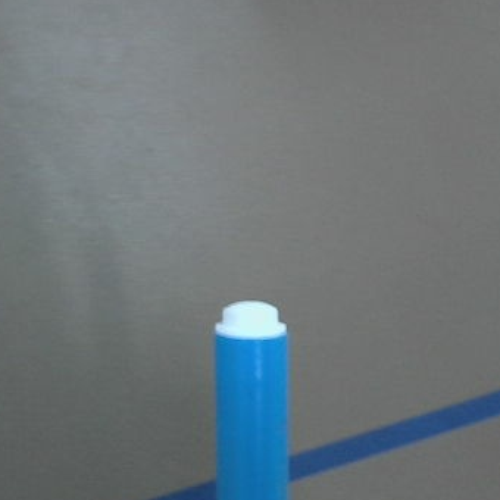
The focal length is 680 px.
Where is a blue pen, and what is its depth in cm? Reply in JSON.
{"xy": [249, 333], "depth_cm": 13.8}
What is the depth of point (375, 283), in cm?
32.5
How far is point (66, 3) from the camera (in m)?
0.385
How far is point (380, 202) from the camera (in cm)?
34.4
